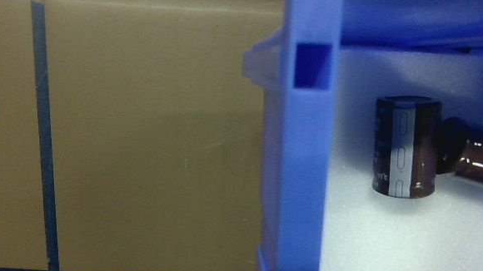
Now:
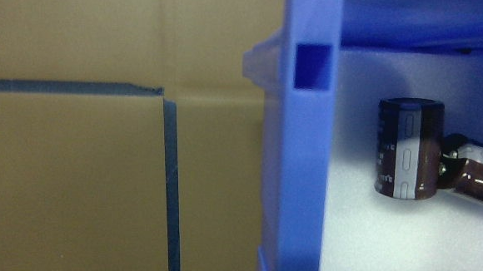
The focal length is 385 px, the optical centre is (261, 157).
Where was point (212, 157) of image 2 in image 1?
[80, 62]
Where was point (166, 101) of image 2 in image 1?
[34, 3]
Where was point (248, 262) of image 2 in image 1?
[121, 174]
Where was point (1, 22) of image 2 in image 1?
out of view
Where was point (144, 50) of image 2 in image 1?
out of view
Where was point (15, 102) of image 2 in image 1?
out of view
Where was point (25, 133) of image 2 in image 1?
out of view
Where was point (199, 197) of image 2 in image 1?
[68, 104]
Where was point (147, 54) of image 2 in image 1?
out of view
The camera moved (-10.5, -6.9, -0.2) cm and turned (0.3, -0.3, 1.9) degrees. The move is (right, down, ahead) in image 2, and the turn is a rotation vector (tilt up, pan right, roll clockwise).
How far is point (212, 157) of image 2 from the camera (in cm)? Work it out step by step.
Same point in image 1: (80, 62)
Lens distortion: small
Without the rotation = (80, 62) rotated by (-0.3, 0.3, -1.9) degrees = (80, 70)
Parallax in x = 80 - 212 = -132 px
Pixels from centre = 80 - 261 = -181 px
Depth = (focal length × move right - pixels from centre × move ahead) / parallax = (385 × (-10.5) - (-181) × (-0.2)) / (-132) = (-4042.5 - 36.2) / (-132) = -4078.7 / (-132) = 30.9 cm
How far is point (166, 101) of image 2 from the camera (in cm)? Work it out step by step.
Same point in image 1: (34, 3)
Lens distortion: small
Without the rotation = (34, 3) rotated by (-0.3, 0.3, -1.9) degrees = (32, 13)
Parallax in x = 32 - 166 = -134 px
Pixels from centre = 32 - 261 = -229 px
Depth = (focal length × move right - pixels from centre × move ahead) / parallax = (385 × (-10.5) - (-229) × (-0.2)) / (-134) = (-4042.5 - 45.8) / (-134) = -4088.3 / (-134) = 30.5 cm
